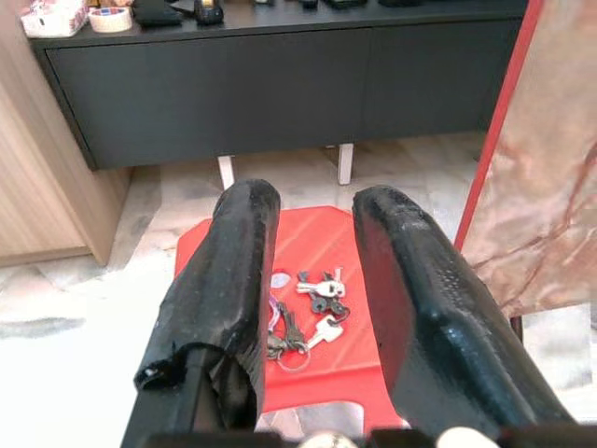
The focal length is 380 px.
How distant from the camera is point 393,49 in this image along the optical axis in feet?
3.10

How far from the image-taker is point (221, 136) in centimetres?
103.2

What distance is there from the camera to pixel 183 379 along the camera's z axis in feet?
0.21

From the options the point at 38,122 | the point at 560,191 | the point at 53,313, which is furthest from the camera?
the point at 53,313

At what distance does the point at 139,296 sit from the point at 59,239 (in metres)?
0.25

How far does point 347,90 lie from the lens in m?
1.00

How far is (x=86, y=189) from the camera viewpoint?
0.99 metres

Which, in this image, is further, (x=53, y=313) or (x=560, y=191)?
(x=53, y=313)

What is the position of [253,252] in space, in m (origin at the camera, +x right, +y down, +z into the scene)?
(-0.008, 0.006, 0.067)

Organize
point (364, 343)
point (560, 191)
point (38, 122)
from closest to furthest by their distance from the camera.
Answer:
point (364, 343)
point (560, 191)
point (38, 122)

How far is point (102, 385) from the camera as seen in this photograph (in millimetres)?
816

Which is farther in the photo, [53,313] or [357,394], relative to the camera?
[53,313]

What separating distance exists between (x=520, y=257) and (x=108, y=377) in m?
0.85

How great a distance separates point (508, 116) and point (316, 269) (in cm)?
27.4

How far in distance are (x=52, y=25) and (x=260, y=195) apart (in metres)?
0.98

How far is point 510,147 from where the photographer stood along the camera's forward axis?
0.42 metres

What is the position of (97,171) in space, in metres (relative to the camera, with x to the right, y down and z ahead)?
(-0.566, -0.132, 1.070)

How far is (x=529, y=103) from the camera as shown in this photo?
387mm

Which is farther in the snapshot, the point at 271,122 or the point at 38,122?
the point at 271,122

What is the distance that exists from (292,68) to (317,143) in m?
0.23

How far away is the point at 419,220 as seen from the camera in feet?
0.24

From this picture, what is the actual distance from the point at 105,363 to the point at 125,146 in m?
0.55

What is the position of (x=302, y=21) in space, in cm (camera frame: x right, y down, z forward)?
(1.6, -46.7, 89.5)
